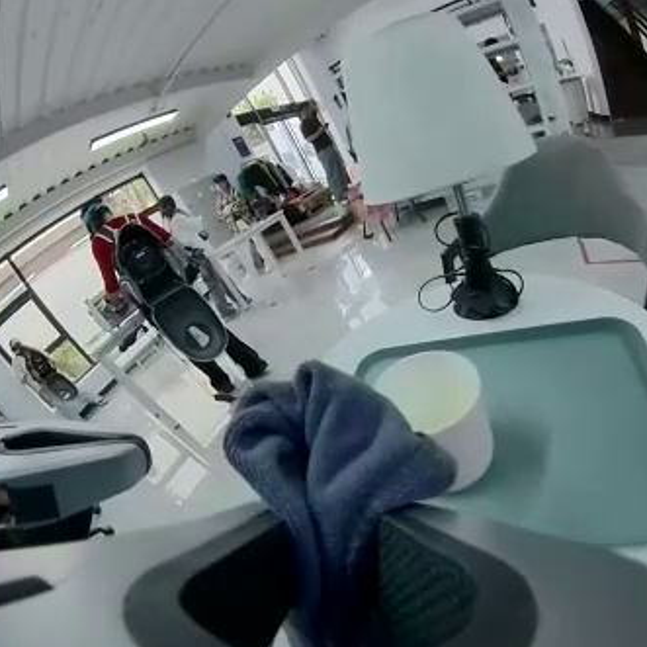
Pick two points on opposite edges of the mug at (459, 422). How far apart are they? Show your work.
Physical size ≈ 10.9 cm
Edge pixels: (409, 355), (490, 464)
Apparent size = sqrt((490 - 409)^2 + (464 - 355)^2) = 136 px
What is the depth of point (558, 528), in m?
0.16
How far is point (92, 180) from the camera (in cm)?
324.1
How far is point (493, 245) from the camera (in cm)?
74.5
